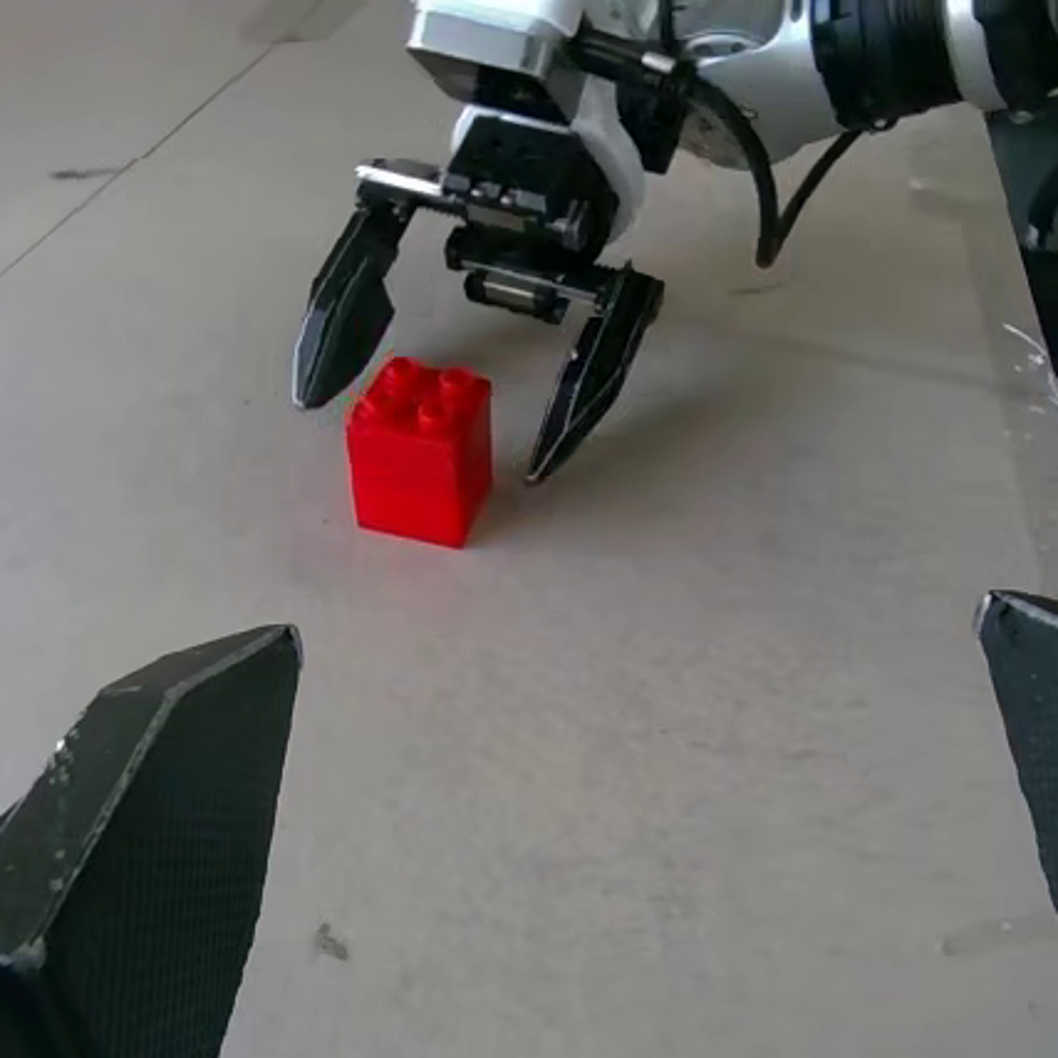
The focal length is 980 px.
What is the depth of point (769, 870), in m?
0.219
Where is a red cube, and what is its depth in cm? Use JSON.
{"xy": [419, 447], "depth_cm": 25.9}
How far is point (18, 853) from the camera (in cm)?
6.2
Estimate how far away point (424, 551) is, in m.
0.285
